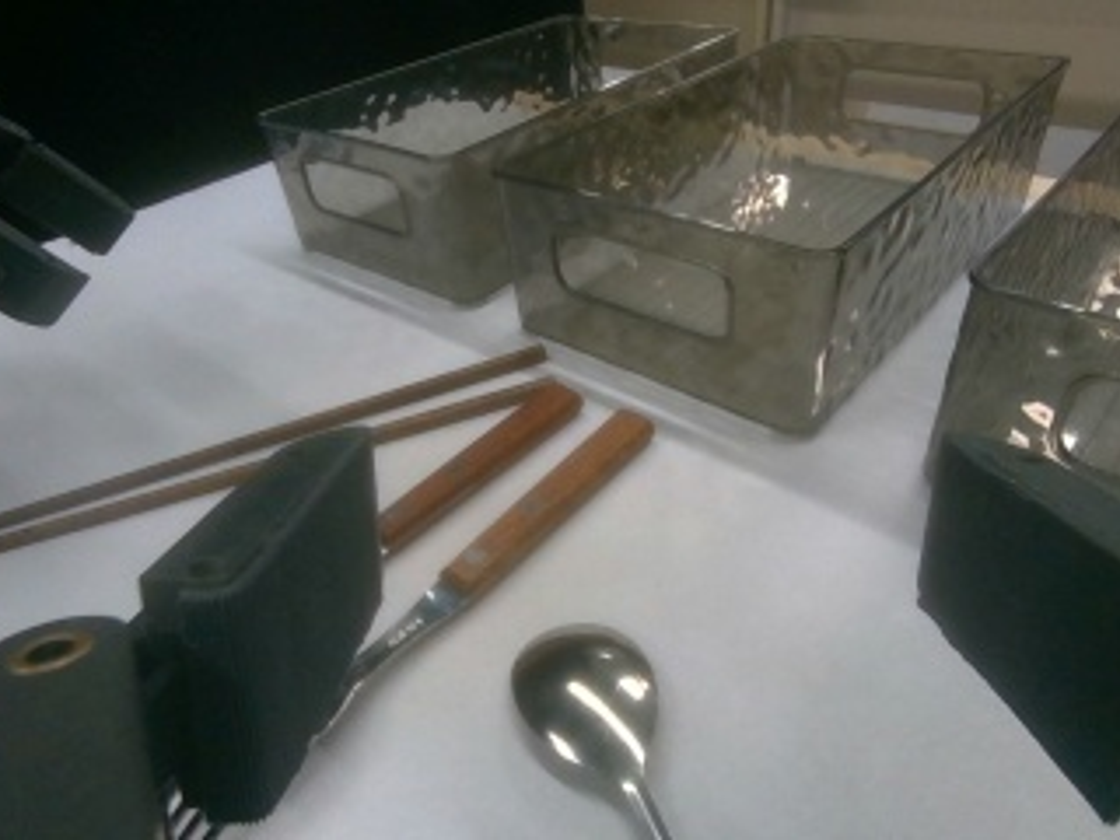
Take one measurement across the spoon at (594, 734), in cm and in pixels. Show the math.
True span ≈ 3.0 cm
Endpoints: (537, 739), (652, 730)
Span in the image = √((652 − 537)² + (739 − 730)²) = 115 px
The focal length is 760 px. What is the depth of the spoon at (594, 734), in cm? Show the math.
Depth = focal length × true span ÷ span in the image = 760 × 3.0 ÷ 115 = 19.8 cm
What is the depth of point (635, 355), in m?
0.31
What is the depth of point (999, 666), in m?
0.08
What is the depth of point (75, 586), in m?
0.26
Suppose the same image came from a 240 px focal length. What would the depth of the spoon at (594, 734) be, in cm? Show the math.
Depth = focal length × true span ÷ span in the image = 240 × 3.0 ÷ 115 = 6.3 cm
